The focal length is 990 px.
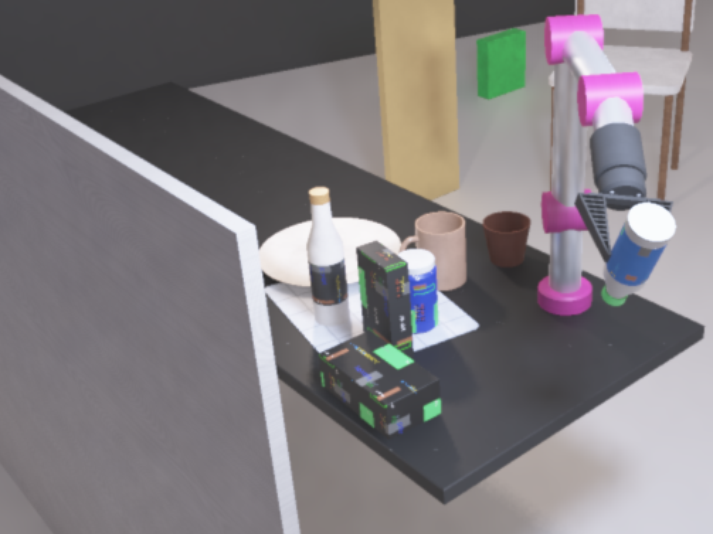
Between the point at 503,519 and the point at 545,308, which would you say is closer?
the point at 545,308

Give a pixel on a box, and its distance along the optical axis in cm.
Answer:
(386, 295), 144.2 cm

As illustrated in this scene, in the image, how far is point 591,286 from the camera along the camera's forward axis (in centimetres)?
162.5

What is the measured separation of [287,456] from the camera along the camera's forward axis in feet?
3.49

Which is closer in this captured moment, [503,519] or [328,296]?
[328,296]

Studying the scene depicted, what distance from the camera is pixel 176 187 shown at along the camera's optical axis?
1.02 metres

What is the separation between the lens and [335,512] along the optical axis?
2.26m

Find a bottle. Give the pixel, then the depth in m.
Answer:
(637, 251), 1.091 m

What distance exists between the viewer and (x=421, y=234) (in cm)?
167.4

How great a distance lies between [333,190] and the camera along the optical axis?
211.0cm

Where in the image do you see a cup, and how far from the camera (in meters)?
(506,237), 1.725 meters

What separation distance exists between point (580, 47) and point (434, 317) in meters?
0.49

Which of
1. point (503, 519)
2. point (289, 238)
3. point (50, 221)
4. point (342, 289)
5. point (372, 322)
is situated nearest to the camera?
point (50, 221)

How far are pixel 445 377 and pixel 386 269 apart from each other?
0.660 ft

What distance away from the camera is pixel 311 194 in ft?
5.07

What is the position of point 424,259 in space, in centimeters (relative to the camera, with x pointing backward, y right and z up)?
(-155.3, 10.7, 1.1)

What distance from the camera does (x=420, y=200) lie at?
80.15 inches

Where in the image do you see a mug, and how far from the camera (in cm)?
(442, 247), 166.8 cm

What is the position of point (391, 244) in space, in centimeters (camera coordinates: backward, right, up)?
(-184.5, 6.6, 4.2)

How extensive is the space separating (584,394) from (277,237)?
0.72m

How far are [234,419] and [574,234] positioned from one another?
699mm
